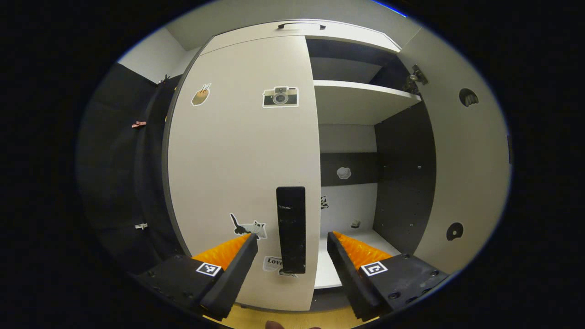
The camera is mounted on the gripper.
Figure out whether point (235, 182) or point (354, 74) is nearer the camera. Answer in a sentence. Of point (354, 74) and point (235, 182), the shallower in depth is point (235, 182).
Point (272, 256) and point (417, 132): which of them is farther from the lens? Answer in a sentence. Between point (272, 256) and point (417, 132), the object deeper in the scene is point (417, 132).
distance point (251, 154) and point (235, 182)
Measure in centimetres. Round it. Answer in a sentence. The distance from point (251, 154) to point (235, 182) is 5cm.
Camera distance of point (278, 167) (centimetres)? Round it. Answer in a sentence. The photo places point (278, 167) at a depth of 18cm.
